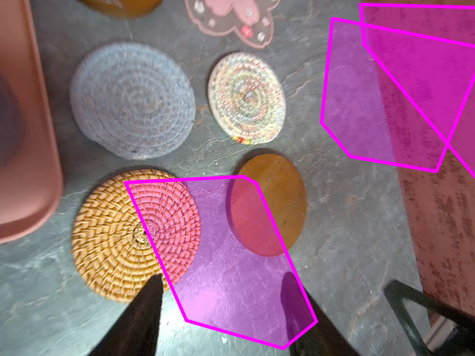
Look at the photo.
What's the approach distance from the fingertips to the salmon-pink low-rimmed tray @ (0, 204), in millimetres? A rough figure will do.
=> approx. 67mm
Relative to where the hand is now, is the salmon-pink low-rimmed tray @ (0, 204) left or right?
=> left
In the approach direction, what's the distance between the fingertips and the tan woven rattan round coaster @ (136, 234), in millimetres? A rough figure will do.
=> approx. 85mm
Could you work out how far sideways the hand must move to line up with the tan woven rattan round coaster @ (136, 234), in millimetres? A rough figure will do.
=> 74mm to the left
